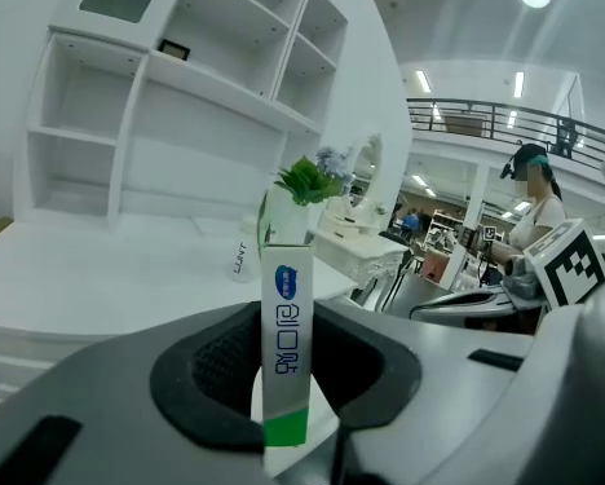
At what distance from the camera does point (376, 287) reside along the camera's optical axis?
2.166m

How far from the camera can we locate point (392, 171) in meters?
2.035

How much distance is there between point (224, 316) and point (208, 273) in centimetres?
40.9

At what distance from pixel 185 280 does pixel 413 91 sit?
5.698 metres

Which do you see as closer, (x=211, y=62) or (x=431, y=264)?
(x=211, y=62)

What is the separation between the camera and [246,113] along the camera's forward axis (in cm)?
70.1

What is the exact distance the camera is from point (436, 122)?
3.545 metres

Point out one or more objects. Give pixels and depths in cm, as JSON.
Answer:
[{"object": "small box", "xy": [287, 334], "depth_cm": 9.8}]

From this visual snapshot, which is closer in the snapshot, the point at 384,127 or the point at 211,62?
the point at 211,62

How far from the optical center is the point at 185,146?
0.633 m

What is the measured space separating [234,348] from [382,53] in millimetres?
2185

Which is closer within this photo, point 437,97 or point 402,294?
point 402,294

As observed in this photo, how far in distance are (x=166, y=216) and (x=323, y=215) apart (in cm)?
104.2

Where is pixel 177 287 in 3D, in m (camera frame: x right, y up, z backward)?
(-0.251, -0.101, -0.354)

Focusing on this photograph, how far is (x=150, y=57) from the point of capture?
274 mm

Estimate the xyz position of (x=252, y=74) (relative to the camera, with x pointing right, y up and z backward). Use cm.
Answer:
(-19.0, 69.2, -60.7)

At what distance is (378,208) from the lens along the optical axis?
6.317ft

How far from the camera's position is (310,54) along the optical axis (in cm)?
60.2
